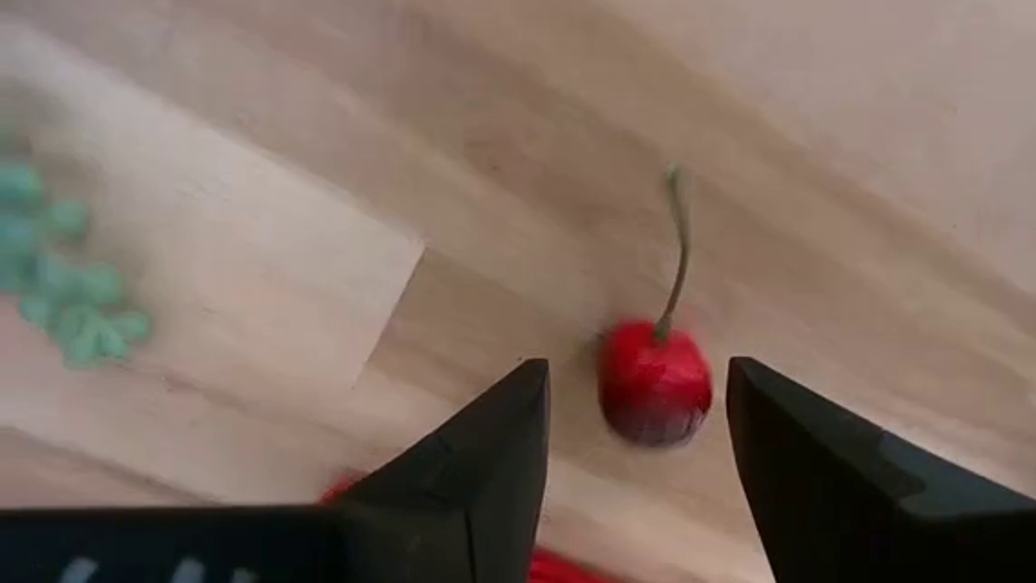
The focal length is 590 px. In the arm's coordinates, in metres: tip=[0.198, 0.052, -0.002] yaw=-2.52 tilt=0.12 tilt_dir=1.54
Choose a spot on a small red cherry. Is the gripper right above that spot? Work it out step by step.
Small red cherry: pixel (656, 386)
Where the gripper would land: (649, 382)
Gap right in the picture: about 0.000 m
Gap up in the picture: about 0.002 m
Picture right, in the arm's axes = (cos(yaw), sin(yaw)) = (cos(-2.52), sin(-2.52)) = (-0.813, -0.582)
Picture up, in the arm's axes = (-sin(yaw), cos(yaw)) = (0.582, -0.813)
Move = gap right * picture right + gap up * picture up = 0.000 * (-0.813, -0.582) + 0.002 * (0.582, -0.813) = (0.001, -0.002) m
Target = tip + move = (0.198, 0.052) + (0.001, -0.002) = (0.199, 0.050) m
Distance to move = sqrt(0.001^2 + (-0.002)^2) = 0.002 m
Lined up (within 0.02 m)? 0.002 < 0.02, so yes
